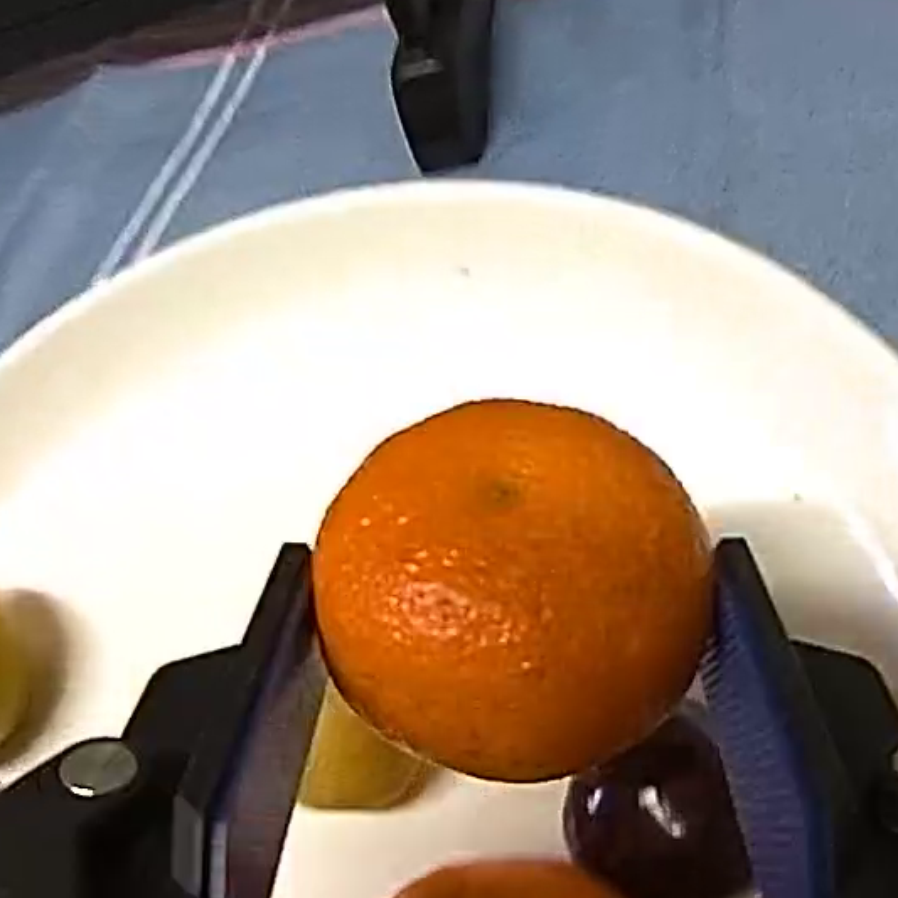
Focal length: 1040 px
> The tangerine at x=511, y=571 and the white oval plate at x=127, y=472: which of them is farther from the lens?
the white oval plate
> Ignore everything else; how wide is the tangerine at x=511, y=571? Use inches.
1.7 inches
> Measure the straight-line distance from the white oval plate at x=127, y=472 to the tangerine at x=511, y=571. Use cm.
14.5 centimetres
